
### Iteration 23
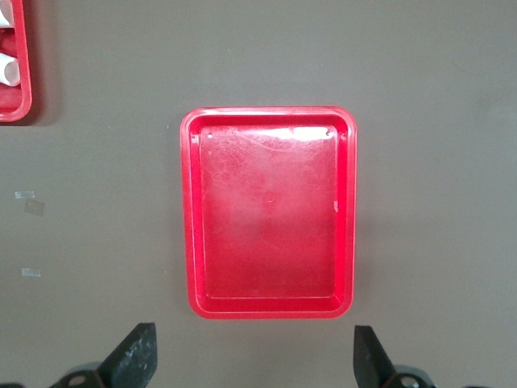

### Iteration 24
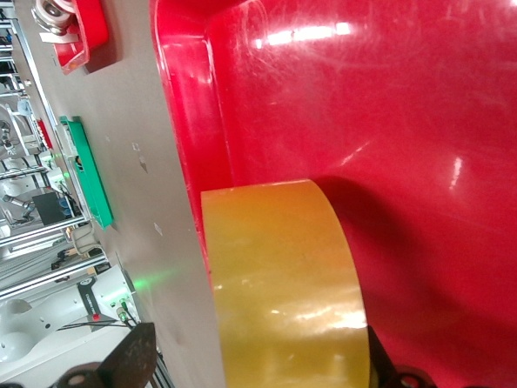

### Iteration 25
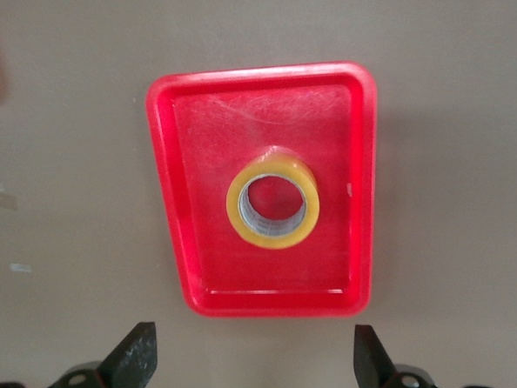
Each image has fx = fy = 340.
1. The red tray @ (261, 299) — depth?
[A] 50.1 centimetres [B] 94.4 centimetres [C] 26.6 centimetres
A
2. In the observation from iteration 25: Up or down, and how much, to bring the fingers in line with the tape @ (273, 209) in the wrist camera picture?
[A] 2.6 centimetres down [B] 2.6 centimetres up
B
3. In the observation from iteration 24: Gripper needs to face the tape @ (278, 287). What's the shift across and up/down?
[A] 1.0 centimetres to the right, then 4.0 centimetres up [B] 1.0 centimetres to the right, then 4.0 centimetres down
A
